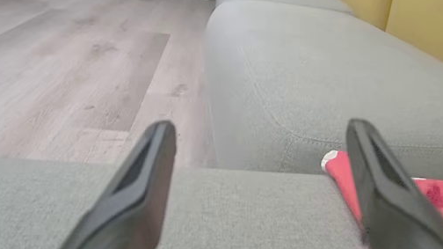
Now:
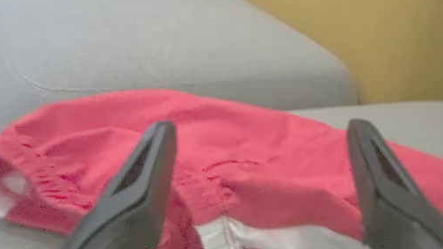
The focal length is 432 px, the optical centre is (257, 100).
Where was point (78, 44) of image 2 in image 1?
[322, 102]
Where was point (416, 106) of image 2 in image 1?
out of view
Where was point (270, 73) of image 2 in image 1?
out of view
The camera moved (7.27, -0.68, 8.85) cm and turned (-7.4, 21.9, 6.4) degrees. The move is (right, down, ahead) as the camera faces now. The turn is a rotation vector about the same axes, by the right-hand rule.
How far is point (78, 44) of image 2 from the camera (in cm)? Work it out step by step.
Same point in image 1: (322, 102)
Lens distortion: small
With the camera's turn undone = (322, 102) rotated by (7.4, -21.9, -6.4) degrees = (151, 47)
Disparity in x = 151 - 78 = 73 px
Pixels from centre = 151 - 257 = -106 px
Depth = (focal length * move right - pixels from centre * move ahead) / disparity = (432 * 7.27 - (-106) * 8.85) / 73 = (3140.64 - (-938.1)) / 73 = 4078.74 / 73 = 55.9 cm
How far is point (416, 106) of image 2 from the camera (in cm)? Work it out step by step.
Same point in image 1: out of view, so can't triangulate
Depth by eye ≈ 58.6 cm
